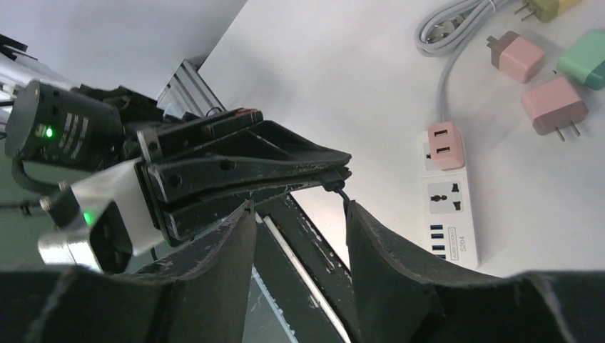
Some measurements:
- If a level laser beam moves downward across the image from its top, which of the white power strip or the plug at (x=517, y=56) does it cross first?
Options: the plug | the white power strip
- the plug
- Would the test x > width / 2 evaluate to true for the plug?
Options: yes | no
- yes
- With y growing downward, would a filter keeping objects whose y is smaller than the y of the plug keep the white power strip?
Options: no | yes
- no
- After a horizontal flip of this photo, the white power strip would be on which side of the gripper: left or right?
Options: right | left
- left
